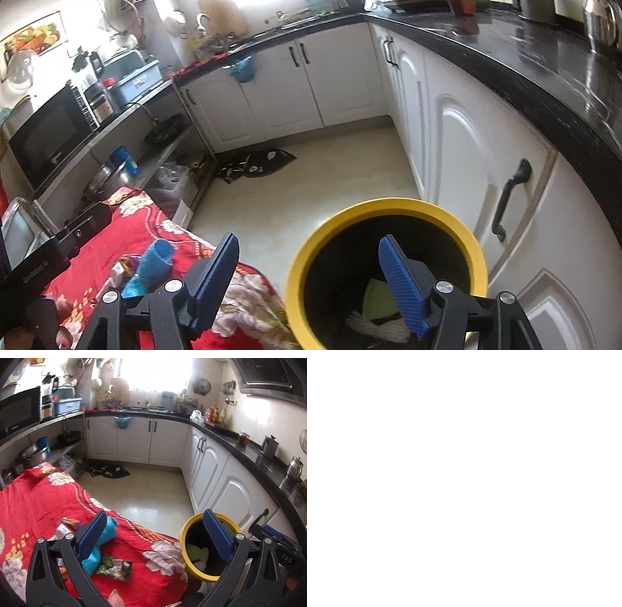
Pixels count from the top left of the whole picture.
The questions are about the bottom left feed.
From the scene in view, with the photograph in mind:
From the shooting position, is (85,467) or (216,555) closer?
(216,555)

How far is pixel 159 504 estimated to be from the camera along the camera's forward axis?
111.7 cm

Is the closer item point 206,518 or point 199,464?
point 206,518

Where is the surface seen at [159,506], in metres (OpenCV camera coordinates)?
(0.060, 0.249, 1.108)

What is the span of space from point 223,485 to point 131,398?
1.713 meters

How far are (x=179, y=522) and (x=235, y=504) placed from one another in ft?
1.999

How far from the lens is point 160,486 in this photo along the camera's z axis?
1341 millimetres

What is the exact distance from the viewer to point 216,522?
0.278 feet

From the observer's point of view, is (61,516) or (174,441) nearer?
(61,516)

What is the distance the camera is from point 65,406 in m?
0.771

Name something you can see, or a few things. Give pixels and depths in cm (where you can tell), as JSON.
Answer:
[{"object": "printed snack wrapper", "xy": [115, 565], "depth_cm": 18.0}, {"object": "red floral cloth", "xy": [38, 496]}]

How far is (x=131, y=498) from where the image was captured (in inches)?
45.10

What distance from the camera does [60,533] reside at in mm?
186

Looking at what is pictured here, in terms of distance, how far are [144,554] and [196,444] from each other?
1.033 metres

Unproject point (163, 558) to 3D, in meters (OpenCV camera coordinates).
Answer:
(0.023, 0.174, 0.220)

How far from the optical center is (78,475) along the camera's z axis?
1.220 meters

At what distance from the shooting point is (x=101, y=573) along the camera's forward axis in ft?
0.528

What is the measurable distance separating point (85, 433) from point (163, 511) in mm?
1307
